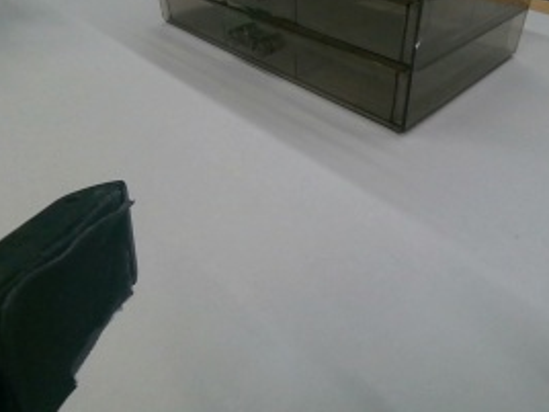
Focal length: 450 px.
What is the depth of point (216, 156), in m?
0.217
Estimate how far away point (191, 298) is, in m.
0.154
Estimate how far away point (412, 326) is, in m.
0.143
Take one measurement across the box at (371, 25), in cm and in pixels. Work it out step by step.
Actual span: about 24.8 cm
Edge pixels: (175, 25), (523, 25)
Apparent span = 523 - 175 = 348 px
